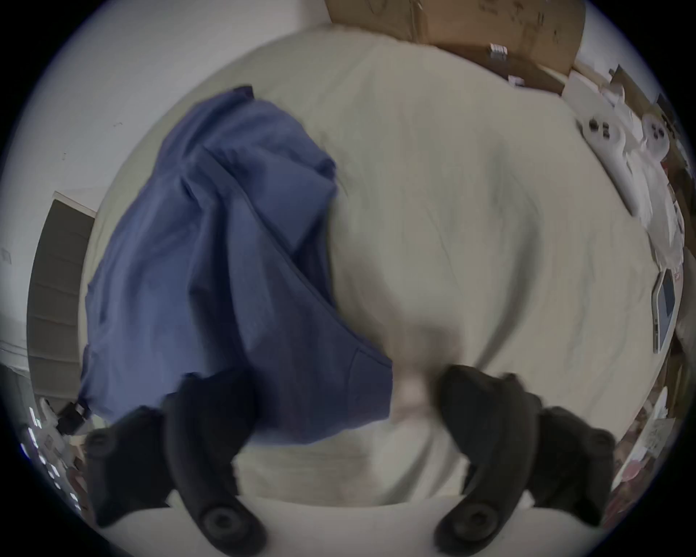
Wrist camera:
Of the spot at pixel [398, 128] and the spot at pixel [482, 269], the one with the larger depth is the spot at pixel [398, 128].
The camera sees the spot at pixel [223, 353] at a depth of 9.4 centimetres.
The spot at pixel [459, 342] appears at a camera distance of 8.0 centimetres.
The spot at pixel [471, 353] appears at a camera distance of 7.8 centimetres.
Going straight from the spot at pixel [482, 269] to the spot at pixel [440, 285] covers 2.3 centimetres.
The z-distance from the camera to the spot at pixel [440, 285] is 8.7 centimetres.
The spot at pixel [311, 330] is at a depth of 9.2 centimetres.
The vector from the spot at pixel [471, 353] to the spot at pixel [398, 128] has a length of 13.6 centimetres.
